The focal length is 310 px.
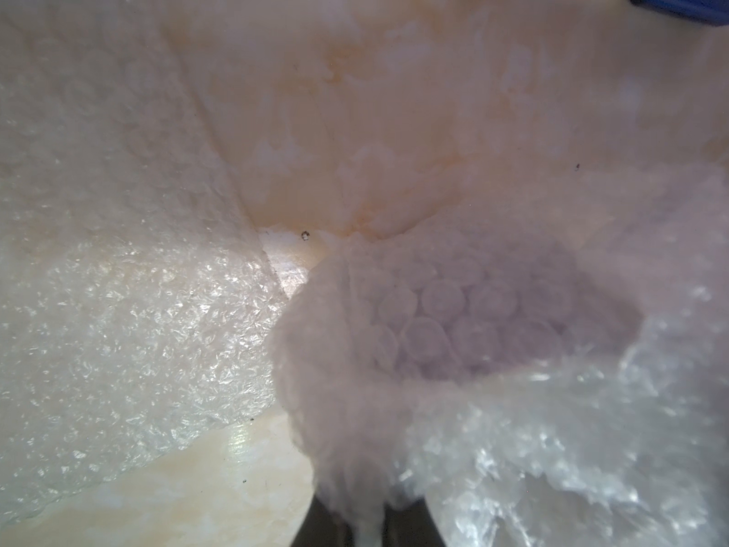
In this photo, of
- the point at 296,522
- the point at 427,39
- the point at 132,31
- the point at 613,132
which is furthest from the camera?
the point at 296,522

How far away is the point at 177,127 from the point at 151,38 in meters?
0.02

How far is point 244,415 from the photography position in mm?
162

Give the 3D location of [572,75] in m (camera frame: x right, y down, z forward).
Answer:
(0.089, -0.080, 0.130)

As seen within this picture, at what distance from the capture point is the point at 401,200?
134mm

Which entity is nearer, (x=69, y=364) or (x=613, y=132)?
(x=69, y=364)

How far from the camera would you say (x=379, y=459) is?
0.06m

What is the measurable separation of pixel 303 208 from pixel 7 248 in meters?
0.10

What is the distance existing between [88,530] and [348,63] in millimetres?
255

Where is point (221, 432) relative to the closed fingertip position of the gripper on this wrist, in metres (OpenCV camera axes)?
(-0.074, 0.031, 0.066)

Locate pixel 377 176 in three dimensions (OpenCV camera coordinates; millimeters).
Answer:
(5, -38, 127)

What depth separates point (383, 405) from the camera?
6.6 cm

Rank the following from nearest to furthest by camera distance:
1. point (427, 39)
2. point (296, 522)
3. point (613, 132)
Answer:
1. point (427, 39)
2. point (613, 132)
3. point (296, 522)

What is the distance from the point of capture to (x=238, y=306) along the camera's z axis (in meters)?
0.14

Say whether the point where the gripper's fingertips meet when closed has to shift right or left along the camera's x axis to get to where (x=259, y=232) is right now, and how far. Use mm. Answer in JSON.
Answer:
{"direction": "left", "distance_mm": 41}

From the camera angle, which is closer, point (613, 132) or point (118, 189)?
point (118, 189)

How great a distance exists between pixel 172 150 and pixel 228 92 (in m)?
0.03

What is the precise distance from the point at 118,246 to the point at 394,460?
0.387ft

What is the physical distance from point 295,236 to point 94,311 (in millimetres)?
83

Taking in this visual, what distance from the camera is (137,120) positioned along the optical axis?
0.10 m

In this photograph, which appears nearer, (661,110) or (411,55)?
(411,55)

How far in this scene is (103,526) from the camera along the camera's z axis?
16.9cm

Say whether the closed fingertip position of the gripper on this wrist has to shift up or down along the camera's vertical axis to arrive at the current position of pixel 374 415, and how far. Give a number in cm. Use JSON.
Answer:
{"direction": "up", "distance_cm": 2.0}

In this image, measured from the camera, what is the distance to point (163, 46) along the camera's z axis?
0.302 ft

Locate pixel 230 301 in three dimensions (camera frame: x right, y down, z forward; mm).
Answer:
(-58, 11, 133)

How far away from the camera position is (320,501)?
6.4cm

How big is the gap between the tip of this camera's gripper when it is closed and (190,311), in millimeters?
87
